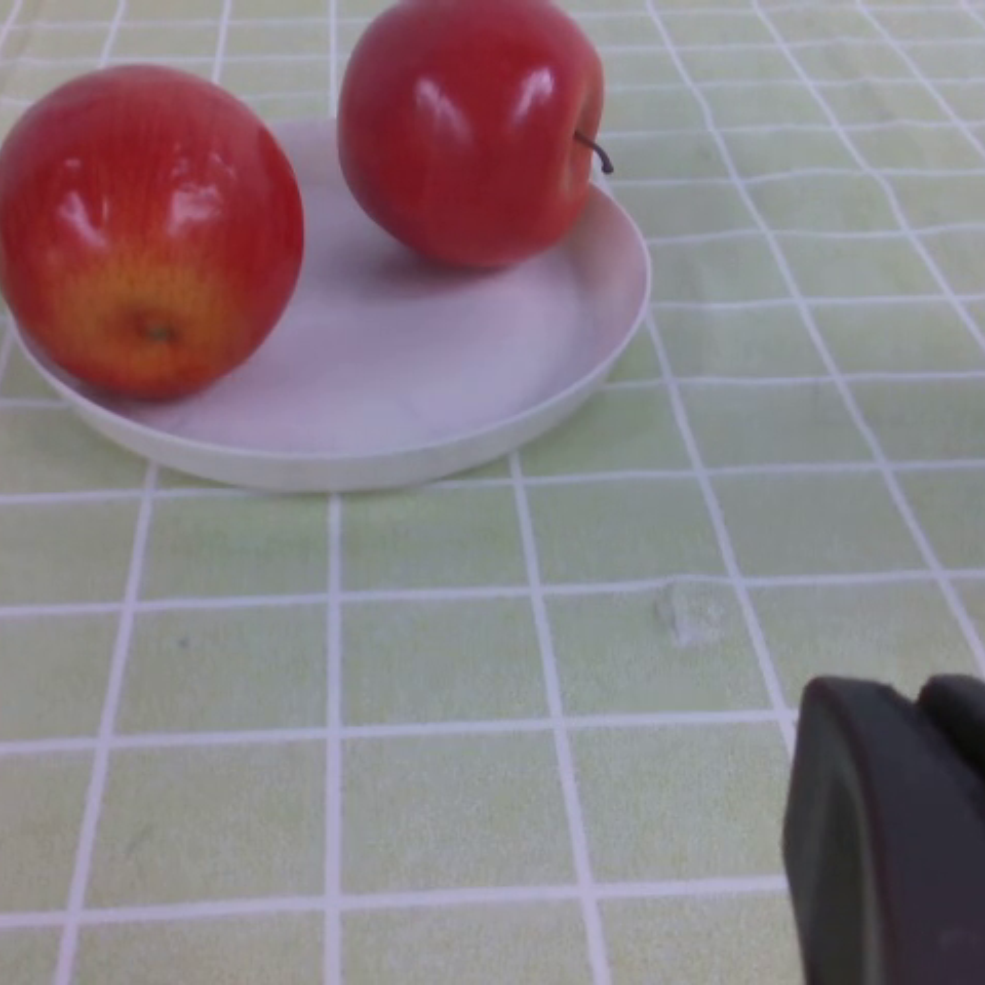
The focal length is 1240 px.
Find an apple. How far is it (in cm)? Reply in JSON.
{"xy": [148, 224], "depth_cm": 29.8}
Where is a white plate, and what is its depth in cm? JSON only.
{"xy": [403, 370], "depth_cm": 36.2}
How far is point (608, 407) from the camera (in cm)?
35.3
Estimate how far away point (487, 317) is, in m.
0.380
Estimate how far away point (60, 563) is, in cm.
31.0
